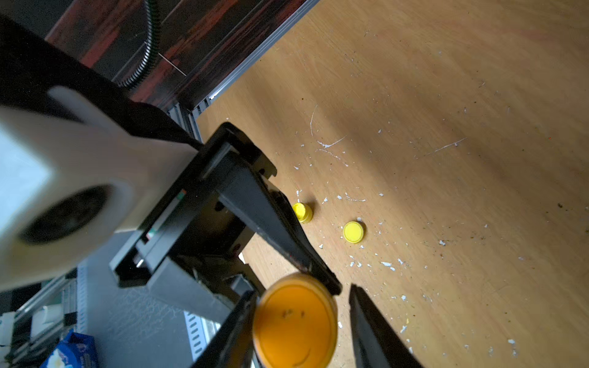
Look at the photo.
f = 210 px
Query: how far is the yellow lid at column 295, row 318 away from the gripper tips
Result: 1.6 cm.
